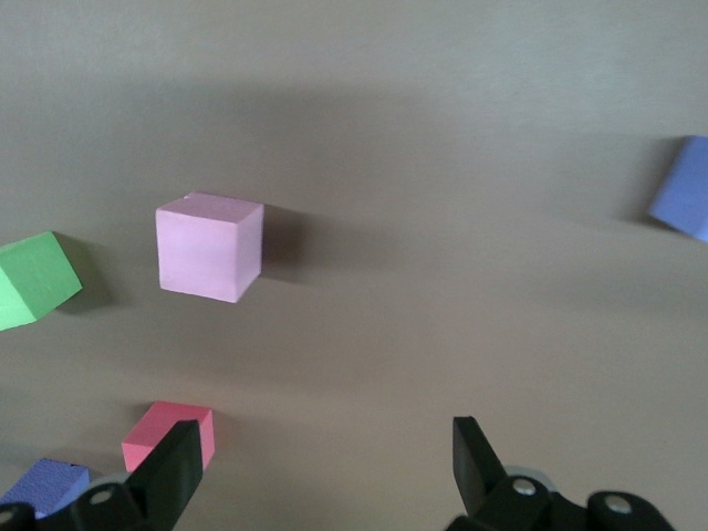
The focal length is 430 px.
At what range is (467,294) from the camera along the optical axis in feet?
1.178

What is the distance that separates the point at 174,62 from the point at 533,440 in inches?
17.79

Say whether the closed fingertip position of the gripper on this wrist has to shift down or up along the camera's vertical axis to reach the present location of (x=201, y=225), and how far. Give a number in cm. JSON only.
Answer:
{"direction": "up", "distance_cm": 8.9}

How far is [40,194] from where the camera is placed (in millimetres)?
369

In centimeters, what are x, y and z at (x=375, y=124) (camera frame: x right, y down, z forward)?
(1.4, -10.6, 31.6)

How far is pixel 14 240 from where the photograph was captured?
39.0 centimetres

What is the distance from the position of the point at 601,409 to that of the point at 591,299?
0.115m

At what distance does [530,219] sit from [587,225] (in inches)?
1.71

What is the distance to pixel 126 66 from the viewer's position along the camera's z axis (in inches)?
12.60

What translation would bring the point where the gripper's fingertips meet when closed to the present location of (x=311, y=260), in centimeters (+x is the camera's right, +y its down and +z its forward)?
(-2.7, -6.5, 20.0)

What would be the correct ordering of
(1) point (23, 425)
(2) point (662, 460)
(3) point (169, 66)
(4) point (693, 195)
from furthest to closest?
(1) point (23, 425) > (2) point (662, 460) > (3) point (169, 66) > (4) point (693, 195)

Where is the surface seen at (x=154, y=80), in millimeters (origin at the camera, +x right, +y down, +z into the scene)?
(-153, -142, 322)

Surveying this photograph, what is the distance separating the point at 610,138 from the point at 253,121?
260 mm

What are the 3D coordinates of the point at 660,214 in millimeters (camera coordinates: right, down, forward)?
(217, -38, 302)

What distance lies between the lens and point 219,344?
0.408 m

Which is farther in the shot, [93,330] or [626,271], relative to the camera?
[93,330]

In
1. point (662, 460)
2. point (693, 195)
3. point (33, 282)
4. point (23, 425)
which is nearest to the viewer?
point (693, 195)

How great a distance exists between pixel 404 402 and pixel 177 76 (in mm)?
338

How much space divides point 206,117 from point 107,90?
3.14 inches

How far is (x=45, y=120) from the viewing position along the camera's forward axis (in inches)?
13.51

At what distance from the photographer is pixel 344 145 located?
32.4 cm

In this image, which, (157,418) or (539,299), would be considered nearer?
(539,299)

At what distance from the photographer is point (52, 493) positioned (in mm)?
461

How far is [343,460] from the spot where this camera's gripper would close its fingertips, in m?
0.317

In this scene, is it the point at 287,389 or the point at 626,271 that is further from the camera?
the point at 287,389

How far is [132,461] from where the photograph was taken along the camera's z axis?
0.397 meters

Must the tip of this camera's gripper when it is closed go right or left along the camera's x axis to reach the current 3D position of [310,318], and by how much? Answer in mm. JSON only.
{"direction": "left", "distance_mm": 31}
